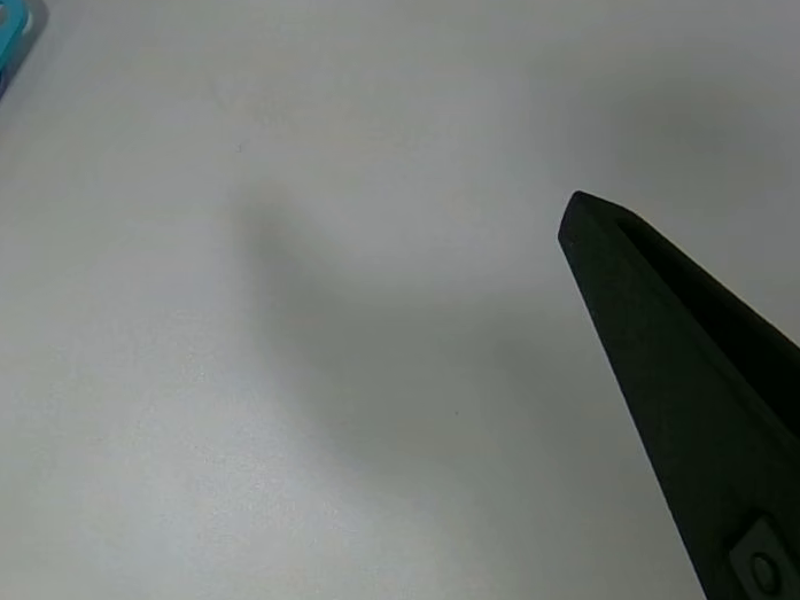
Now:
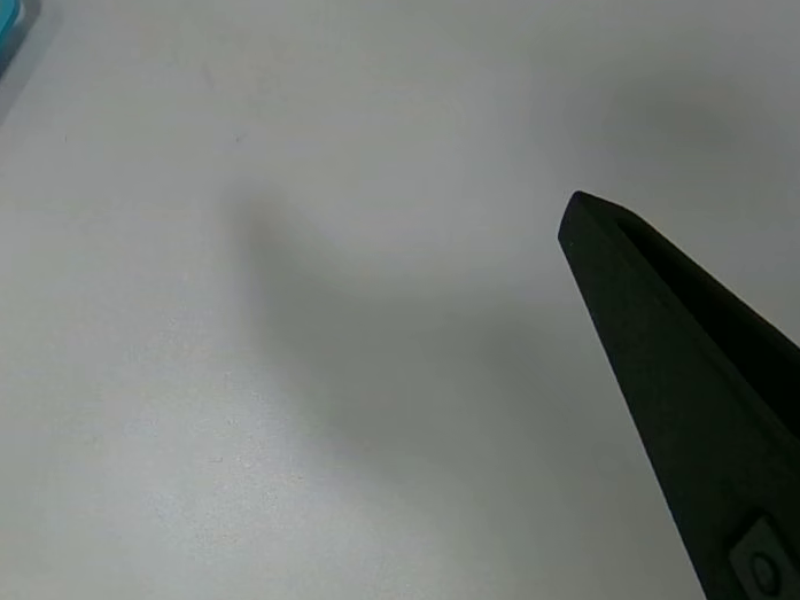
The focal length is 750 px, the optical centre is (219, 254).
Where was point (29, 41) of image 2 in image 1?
[36, 50]
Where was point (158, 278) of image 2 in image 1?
[163, 282]
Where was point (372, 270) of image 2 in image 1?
[372, 274]
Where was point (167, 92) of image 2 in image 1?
[171, 100]
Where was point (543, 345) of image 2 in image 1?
[540, 349]
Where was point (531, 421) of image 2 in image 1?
[529, 423]
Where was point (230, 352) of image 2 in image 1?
[233, 355]
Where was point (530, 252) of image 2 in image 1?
[533, 257]
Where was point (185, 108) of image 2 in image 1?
[189, 116]
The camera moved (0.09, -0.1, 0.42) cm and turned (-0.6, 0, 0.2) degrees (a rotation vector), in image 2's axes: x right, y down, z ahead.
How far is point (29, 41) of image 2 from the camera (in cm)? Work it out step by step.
In image 1: (36, 50)
Lens distortion: small
Without the rotation = (36, 50) rotated by (0.6, 0, -0.2) degrees = (35, 42)
Disparity in x = 35 - 29 = 6 px, too small to triangulate
Estimated depth ≈ 24.2 cm
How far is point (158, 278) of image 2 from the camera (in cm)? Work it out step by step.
In image 1: (163, 282)
Lens distortion: small
Without the rotation = (163, 282) rotated by (0.6, 0, -0.2) degrees = (163, 274)
Disparity in x = 163 - 158 = 5 px, too small to triangulate
Estimated depth ≈ 22.0 cm
